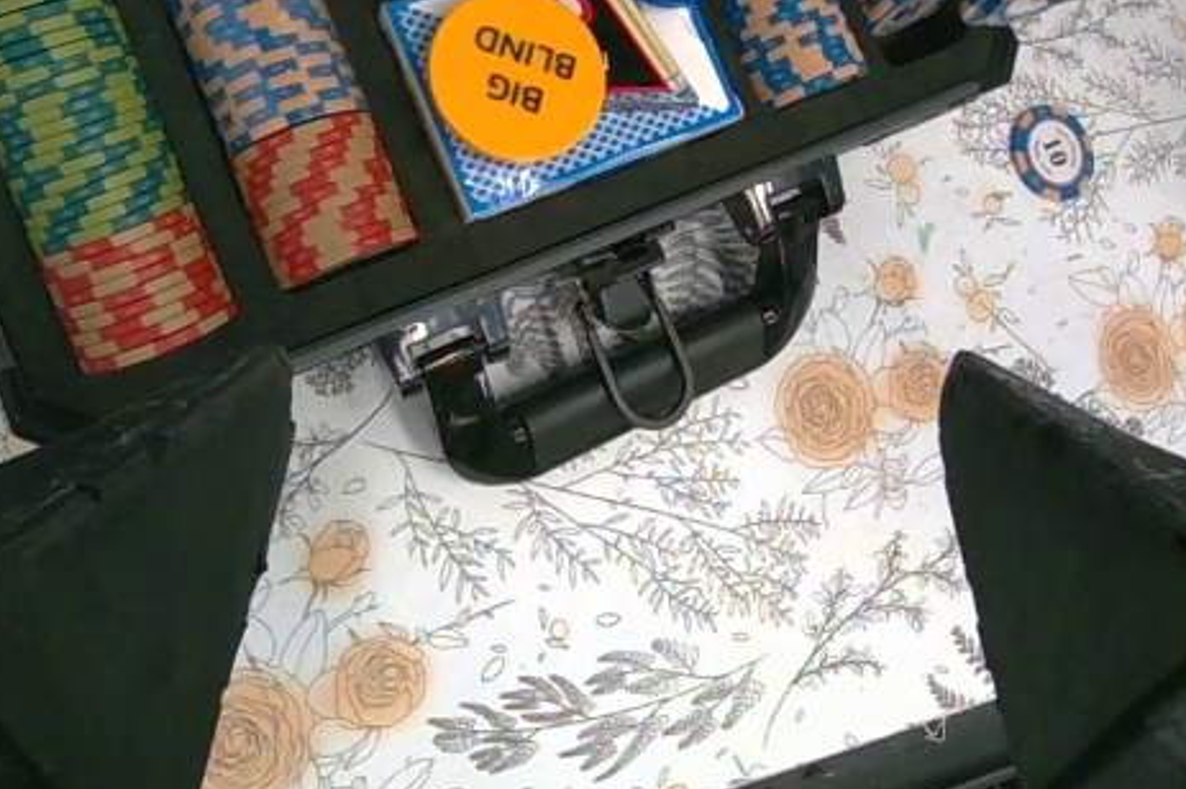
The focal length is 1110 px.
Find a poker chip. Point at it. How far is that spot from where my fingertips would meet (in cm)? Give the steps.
Where the fingertips would meet: at (606, 373), depth ~ 14.9 cm
Poker chip: at (1051, 147), depth ~ 45.1 cm
Ahead = object depth - fingertip depth = 45.1 - 14.9 = 30.2 cm
Right of the fingertips ~ 17.8 cm
Down from the fingertips ~ -5.5 cm
Straight-line distance = sqrt(ahead**2 + right**2 + down**2) = sqrt(30.2**2 + 17.8**2 + (-5.5)**2) = 35.5 cm
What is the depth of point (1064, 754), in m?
0.105
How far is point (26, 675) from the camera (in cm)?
8.4
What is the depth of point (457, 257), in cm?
30.3
